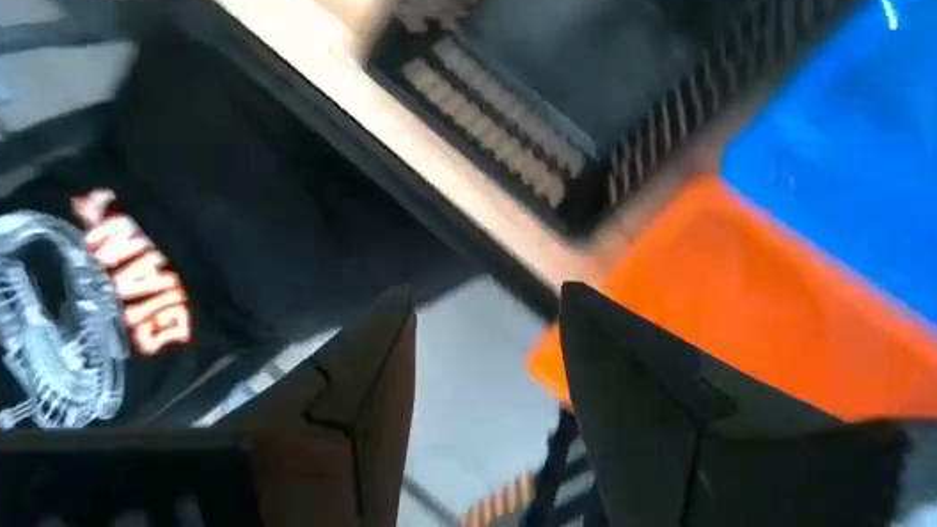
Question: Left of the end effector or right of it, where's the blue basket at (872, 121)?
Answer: Right, no doubt.

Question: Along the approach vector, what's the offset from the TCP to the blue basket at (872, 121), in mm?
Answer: About 104 mm.

